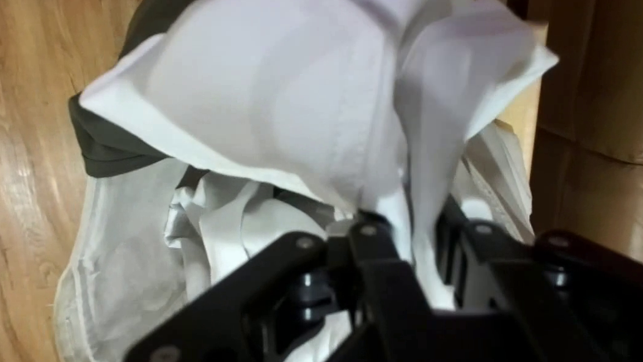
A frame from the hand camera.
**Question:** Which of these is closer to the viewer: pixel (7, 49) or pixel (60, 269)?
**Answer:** pixel (7, 49)

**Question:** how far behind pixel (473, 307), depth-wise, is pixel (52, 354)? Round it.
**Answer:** approximately 1.03 m

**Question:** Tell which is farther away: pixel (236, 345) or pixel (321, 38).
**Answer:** pixel (321, 38)

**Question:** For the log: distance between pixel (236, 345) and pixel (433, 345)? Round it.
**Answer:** approximately 0.04 m

